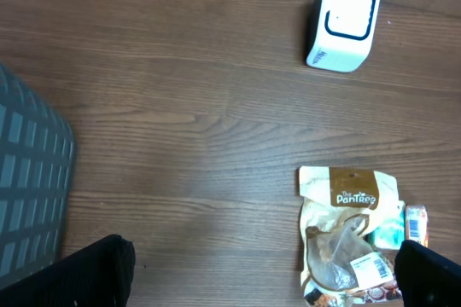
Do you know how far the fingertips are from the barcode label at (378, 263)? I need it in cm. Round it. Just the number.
34

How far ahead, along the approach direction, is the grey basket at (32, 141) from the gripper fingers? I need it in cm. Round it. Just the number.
16

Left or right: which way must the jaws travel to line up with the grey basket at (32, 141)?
left

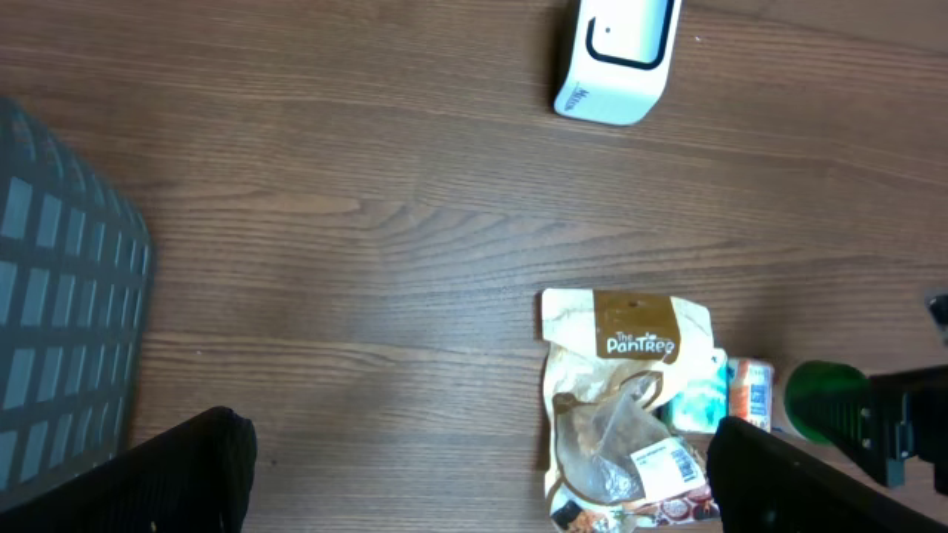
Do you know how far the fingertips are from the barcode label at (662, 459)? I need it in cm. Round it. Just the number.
33

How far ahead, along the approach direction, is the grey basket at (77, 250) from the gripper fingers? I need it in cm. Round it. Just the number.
16

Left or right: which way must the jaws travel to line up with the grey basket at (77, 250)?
left

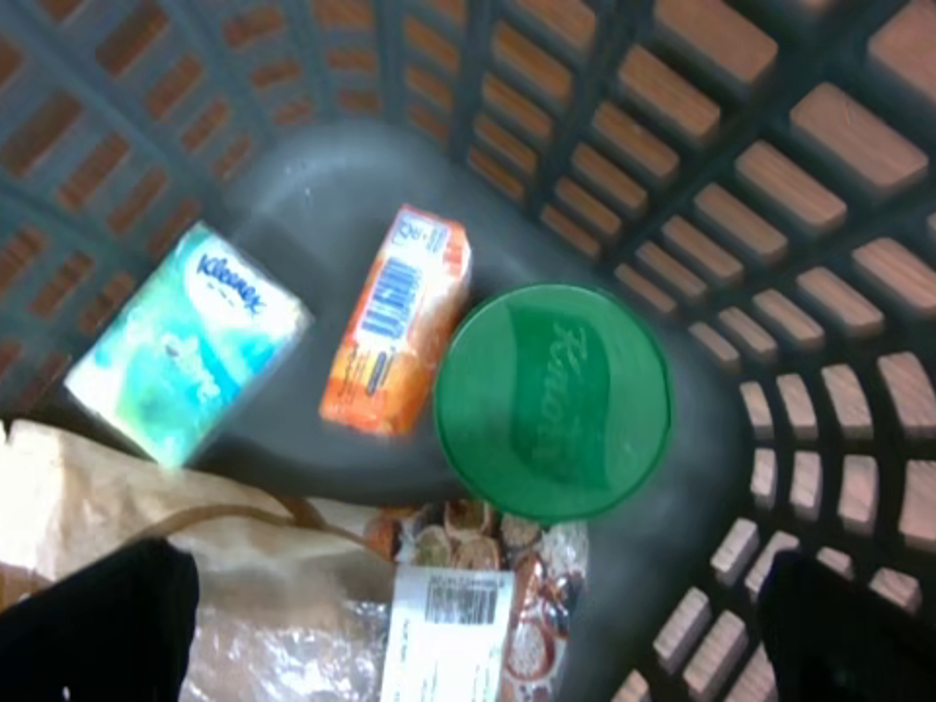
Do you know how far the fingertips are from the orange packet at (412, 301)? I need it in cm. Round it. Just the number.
12

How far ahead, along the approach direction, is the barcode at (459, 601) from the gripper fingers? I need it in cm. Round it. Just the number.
8

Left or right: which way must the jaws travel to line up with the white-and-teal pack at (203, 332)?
left

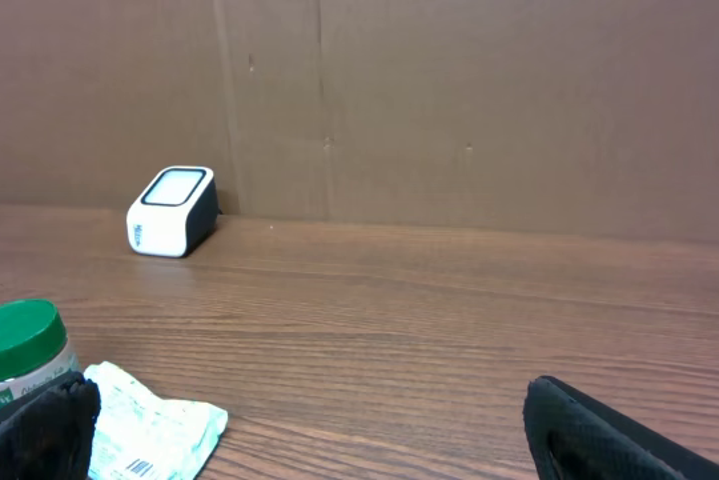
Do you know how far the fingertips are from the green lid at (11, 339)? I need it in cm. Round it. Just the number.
28

